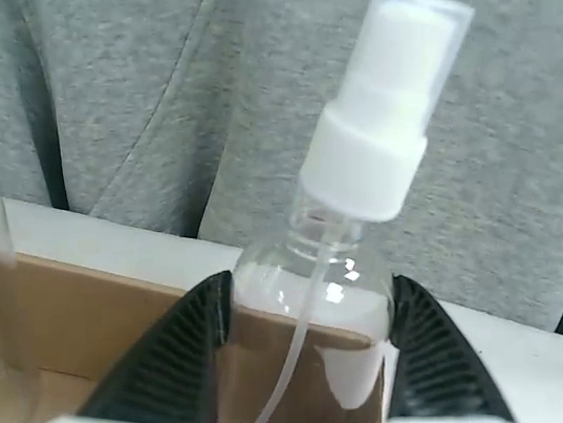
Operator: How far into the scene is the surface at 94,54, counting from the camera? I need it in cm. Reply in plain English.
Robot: The distance from the camera to the surface at 94,54 is 24.6 centimetres.
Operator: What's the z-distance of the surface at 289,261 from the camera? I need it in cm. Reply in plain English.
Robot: The z-distance from the camera to the surface at 289,261 is 12.1 centimetres.
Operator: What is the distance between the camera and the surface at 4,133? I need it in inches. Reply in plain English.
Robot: The distance between the lens and the surface at 4,133 is 11.8 inches.
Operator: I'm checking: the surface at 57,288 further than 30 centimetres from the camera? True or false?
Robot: false
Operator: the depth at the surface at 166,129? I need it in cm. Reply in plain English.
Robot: The surface at 166,129 has a depth from the camera of 25.9 centimetres.
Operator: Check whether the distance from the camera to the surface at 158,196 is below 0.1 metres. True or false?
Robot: false
